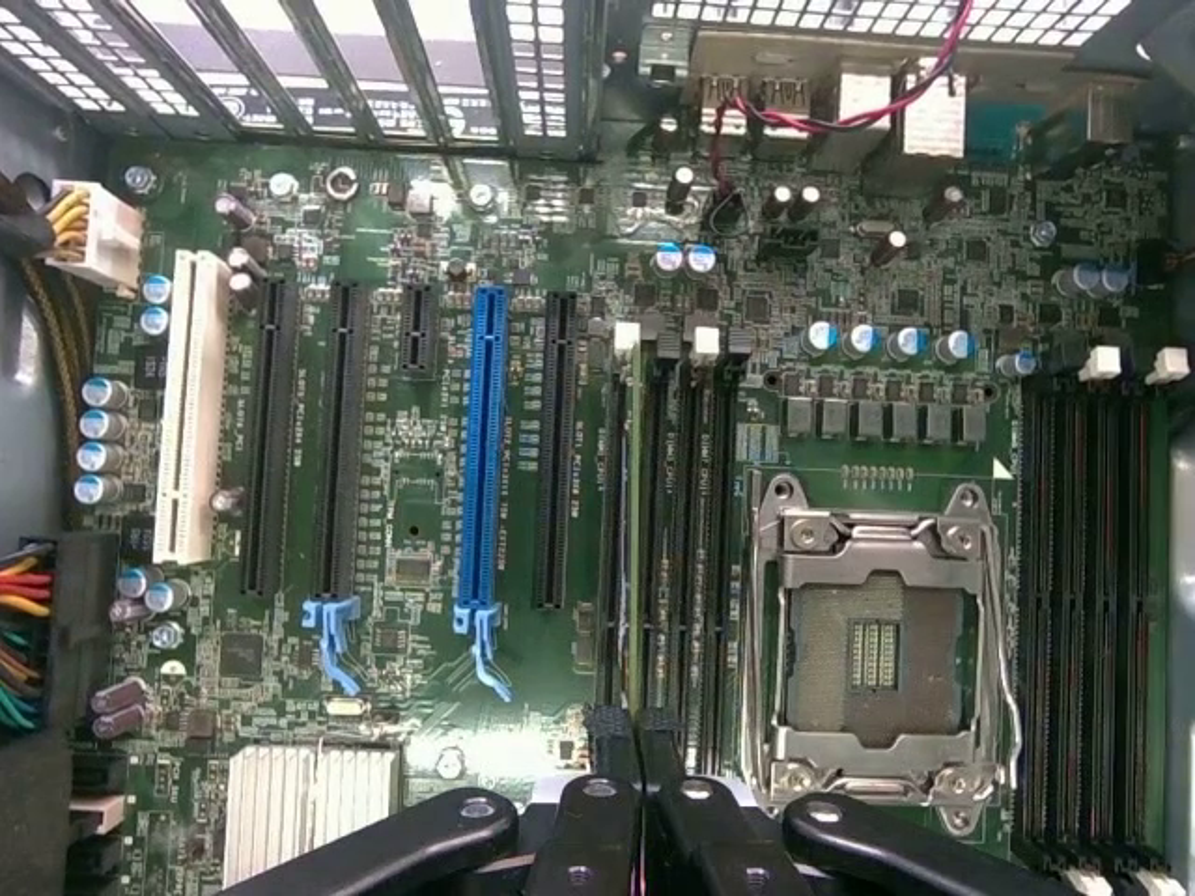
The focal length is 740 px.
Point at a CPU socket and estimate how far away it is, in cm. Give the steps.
Location: (885, 704)
Edge pixels: (743, 646), (1010, 662)
Apparent span = √((1010 − 743)² + (662 − 646)²) = 267 px
True span ≈ 7.8 cm
Depth = focal length × true span ÷ apparent span = 740 × 7.8 ÷ 267 = 21.6 cm
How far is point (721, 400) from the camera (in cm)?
21.4
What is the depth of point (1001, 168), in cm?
22.4
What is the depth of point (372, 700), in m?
0.21
